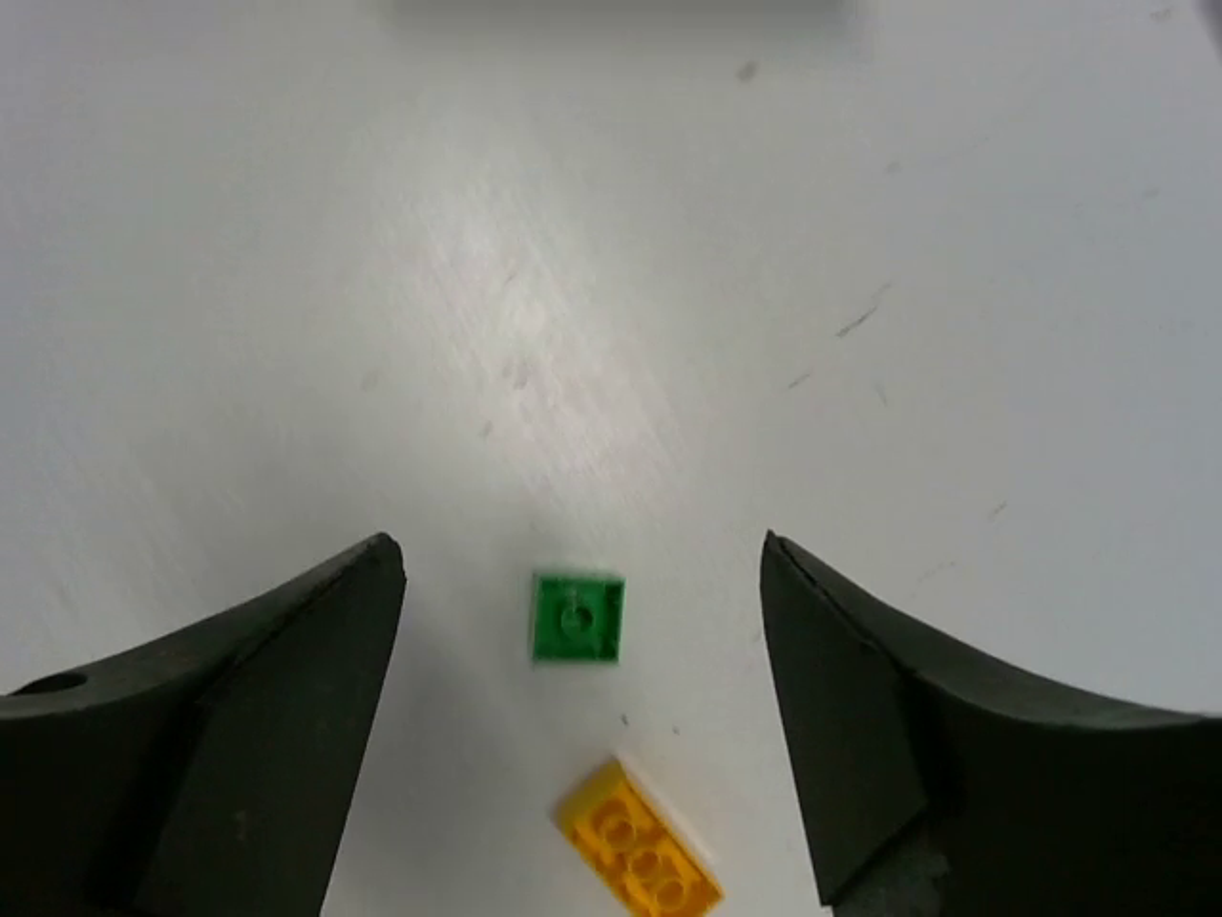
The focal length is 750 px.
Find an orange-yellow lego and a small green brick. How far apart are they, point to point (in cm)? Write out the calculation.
Orange-yellow lego: at (608, 820), depth ~ 28.0 cm
Small green brick: at (579, 610), depth ~ 27.6 cm
Offset in the image plane ~ 8.1 cm
Depth offset = 28.0 - 27.6 = 0.4 cm
Total distance = sqrt(offset in the image plane**2 + depth offset**2) = sqrt(8.1**2 + 0.4**2) = 8.1 cm
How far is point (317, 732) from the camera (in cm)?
10.9
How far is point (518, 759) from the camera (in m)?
0.29
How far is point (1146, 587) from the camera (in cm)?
35.0
